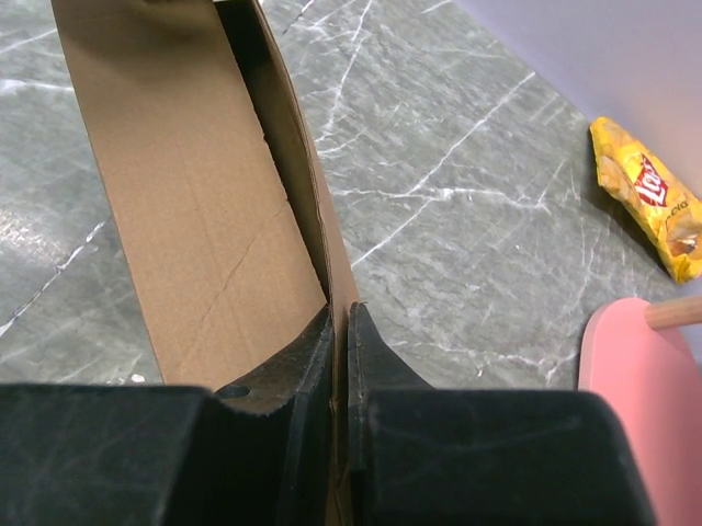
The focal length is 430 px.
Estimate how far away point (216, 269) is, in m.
0.15
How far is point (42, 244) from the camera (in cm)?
29.4
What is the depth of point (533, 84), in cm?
58.0
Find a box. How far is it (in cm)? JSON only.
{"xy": [201, 139], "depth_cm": 16.7}
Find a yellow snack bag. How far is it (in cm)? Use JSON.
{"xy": [632, 174], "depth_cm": 55.7}
